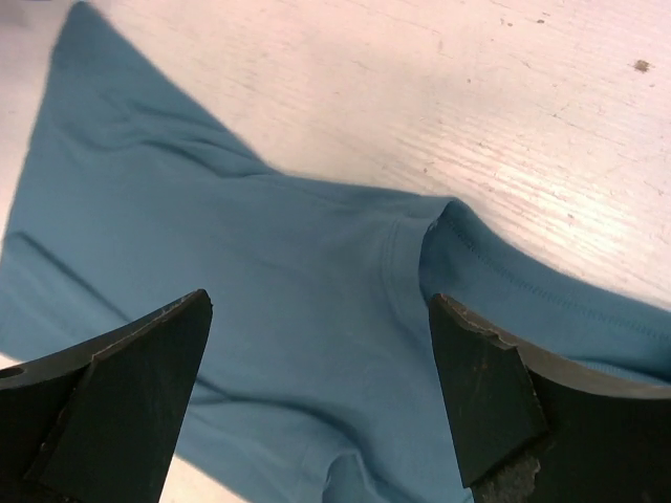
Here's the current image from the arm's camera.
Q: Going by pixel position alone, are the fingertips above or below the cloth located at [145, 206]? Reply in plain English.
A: In the photo, the fingertips are below the cloth located at [145, 206].
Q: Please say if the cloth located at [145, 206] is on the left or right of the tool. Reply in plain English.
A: Measured against the claw, the cloth lies left.
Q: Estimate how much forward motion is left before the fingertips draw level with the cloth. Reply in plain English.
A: The axial distance from the jaws to the cloth is 14.0 centimetres.
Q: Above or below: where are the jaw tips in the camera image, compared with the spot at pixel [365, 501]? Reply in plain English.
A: In the camera image, the jaw tips are above the spot at pixel [365, 501].
